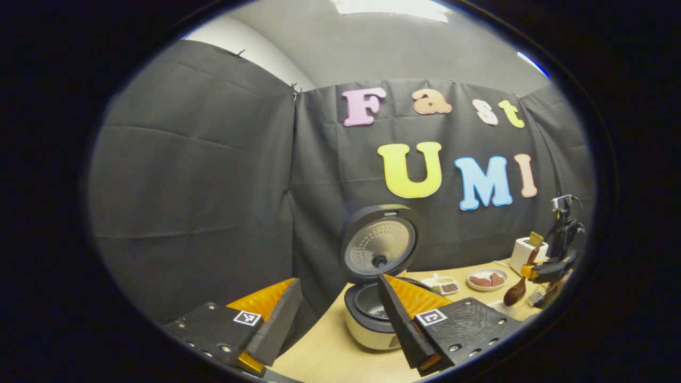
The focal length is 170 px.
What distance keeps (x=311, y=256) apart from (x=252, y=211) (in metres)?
0.470

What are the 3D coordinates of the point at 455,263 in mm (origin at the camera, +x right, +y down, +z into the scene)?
(642, 440, 720)

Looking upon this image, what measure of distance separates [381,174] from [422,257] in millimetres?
563

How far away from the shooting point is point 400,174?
2.795 feet

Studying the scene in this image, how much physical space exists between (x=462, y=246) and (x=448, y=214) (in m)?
0.232

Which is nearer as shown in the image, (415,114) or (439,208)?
(439,208)

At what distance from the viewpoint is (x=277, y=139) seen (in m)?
0.960

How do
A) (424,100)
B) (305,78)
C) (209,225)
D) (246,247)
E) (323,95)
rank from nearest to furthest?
(209,225)
(246,247)
(424,100)
(323,95)
(305,78)

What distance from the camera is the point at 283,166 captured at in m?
0.991

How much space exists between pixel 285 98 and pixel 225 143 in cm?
72.0

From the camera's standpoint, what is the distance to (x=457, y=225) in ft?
2.454

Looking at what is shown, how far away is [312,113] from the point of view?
3.539 ft

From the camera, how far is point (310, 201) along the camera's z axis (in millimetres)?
979

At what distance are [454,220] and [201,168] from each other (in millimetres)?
1231

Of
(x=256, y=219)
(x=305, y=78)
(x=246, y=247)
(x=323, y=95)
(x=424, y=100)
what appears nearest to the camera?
(x=246, y=247)

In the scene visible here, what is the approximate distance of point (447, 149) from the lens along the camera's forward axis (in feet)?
2.630

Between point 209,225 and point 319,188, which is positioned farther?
point 319,188

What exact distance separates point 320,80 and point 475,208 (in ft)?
10.645

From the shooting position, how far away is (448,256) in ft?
2.431

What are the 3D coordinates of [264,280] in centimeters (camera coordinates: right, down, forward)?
(-39.5, 51.1, 71.3)

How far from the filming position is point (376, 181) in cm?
89.2

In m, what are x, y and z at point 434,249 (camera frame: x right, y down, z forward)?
(0.508, 0.338, 0.772)
